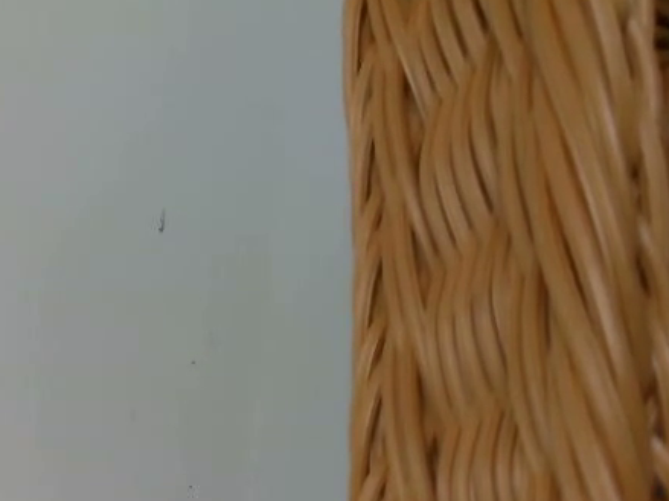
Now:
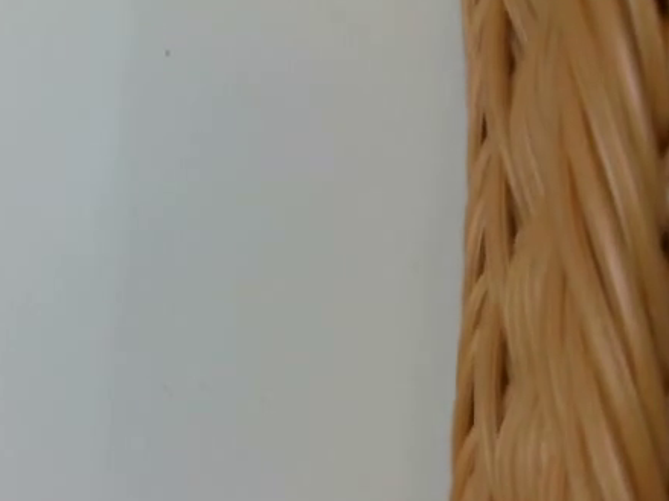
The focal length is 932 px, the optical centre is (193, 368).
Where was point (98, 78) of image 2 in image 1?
out of view
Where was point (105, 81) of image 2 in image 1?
out of view
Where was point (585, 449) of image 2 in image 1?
moved
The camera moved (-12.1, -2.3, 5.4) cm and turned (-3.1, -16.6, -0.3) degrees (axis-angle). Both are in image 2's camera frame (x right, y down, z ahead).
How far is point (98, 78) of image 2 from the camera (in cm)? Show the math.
In image 1: out of view, so can't triangulate
Estimated depth ≈ 17.2 cm
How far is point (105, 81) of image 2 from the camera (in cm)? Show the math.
In image 1: out of view, so can't triangulate
Estimated depth ≈ 17.2 cm
